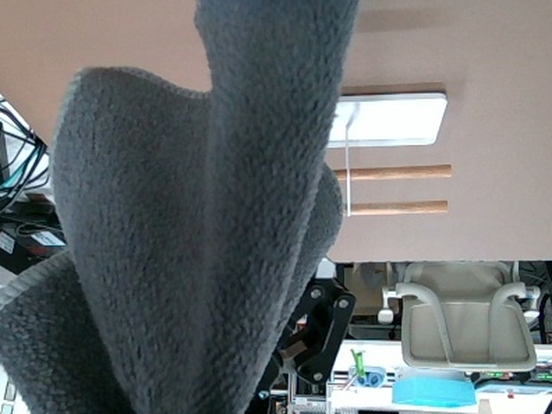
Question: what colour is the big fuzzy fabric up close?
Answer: dark grey

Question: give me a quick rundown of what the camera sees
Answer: A fuzzy cloth hangs close to the camera and blocks much of the left side. Behind it is a plain tan surface with a white panel and two wooden bars, plus black mechanical parts lower down. An office-type chair and a cluttered white work surface are at the lower right, and cables are bunched at the left edge.

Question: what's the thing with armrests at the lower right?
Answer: a chair

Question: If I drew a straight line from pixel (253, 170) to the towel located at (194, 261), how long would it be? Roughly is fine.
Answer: 3 cm

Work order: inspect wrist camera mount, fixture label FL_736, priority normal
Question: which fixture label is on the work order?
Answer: FL_736

